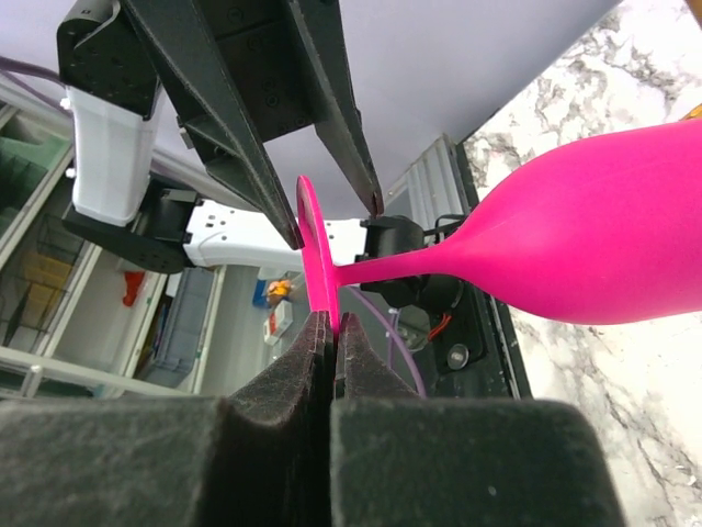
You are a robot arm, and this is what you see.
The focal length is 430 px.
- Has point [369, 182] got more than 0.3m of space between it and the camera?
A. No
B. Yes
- A. No
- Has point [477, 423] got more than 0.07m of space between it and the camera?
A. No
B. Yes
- A. No
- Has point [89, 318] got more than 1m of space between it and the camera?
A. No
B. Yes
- B. Yes
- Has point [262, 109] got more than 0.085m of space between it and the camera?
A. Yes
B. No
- A. Yes
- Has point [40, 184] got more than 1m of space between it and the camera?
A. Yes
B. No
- A. Yes
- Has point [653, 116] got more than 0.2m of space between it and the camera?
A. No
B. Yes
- B. Yes
